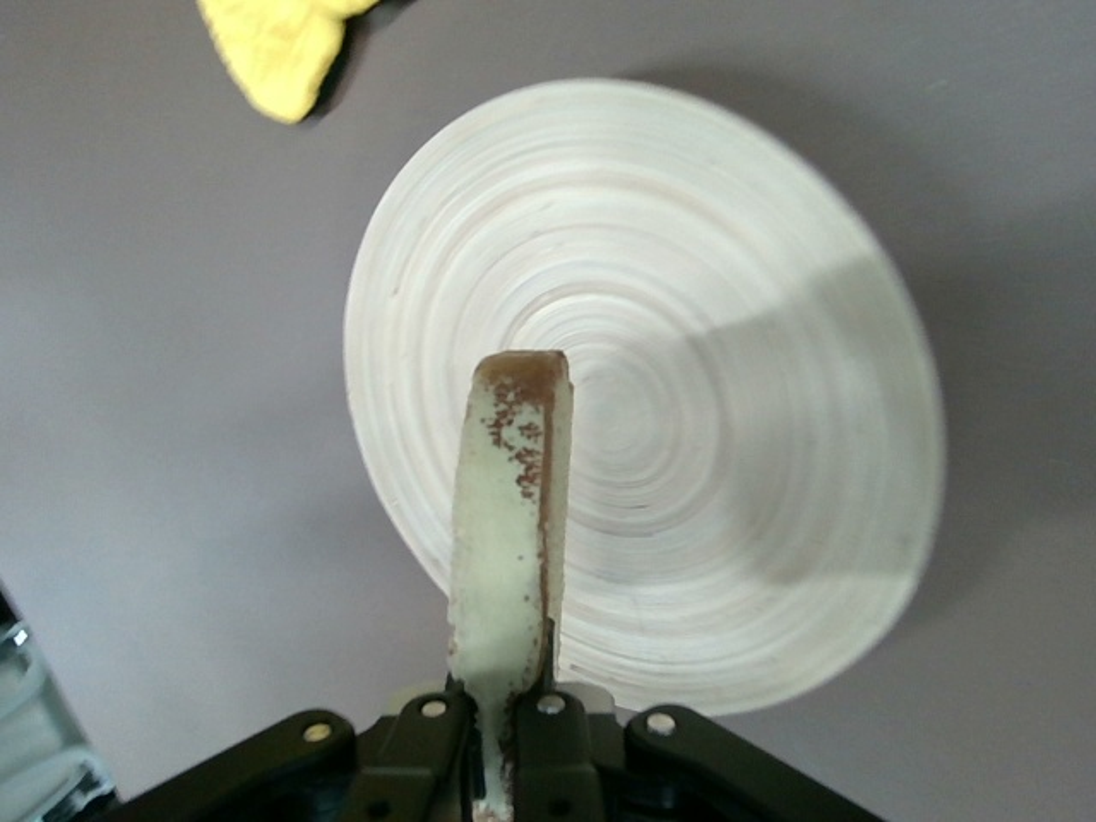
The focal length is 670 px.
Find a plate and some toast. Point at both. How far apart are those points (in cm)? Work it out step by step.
Plate: at (754, 446), depth ≈ 27.8 cm
Toast: at (509, 514), depth ≈ 12.2 cm
Gap across the image ≈ 9.3 cm
Depth gap = 27.8 − 12.2 = 15.6 cm
Straight-line distance = √(gap across the image² + depth gap²) = √(9.3² + 15.6²) = 18.2 cm
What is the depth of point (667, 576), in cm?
33.3
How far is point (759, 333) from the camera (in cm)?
25.8
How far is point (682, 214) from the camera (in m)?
0.262
